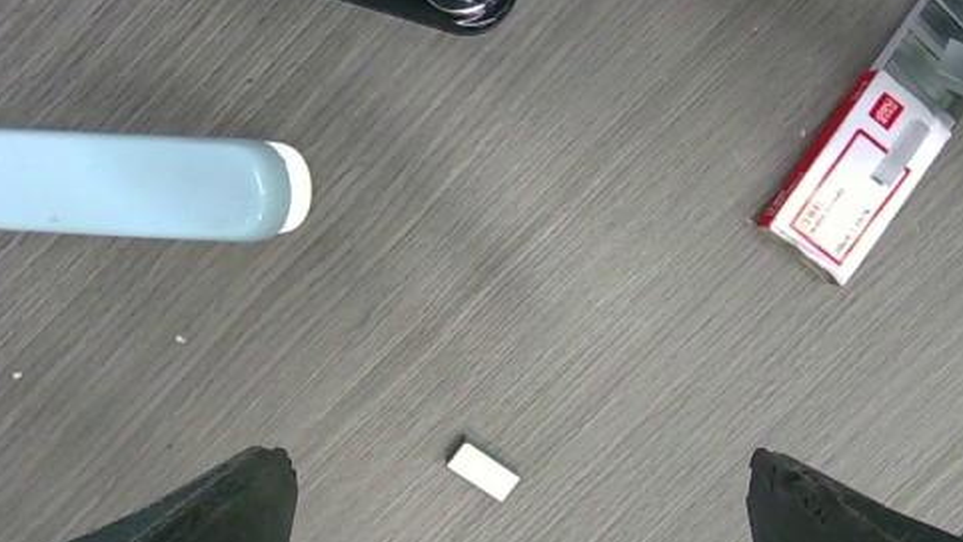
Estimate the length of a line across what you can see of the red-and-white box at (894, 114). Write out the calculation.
Physical size: about 4.0 cm
Edges: (854, 86), (942, 148)
Size in pixels = sqrt((942 - 854)^2 + (148 - 86)^2) = 108 px
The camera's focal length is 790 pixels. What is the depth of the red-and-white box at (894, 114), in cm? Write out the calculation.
Distance from the camera = focal length * physical size / size in pixels = 790 * 4.0 / 108 = 29.3 cm
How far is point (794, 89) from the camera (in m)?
0.284
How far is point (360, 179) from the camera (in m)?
0.268
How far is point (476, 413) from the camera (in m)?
0.295
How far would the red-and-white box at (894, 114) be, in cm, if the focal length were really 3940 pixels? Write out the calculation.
Distance from the camera = focal length * physical size / size in pixels = 3940 * 4.0 / 108 = 145.9 cm
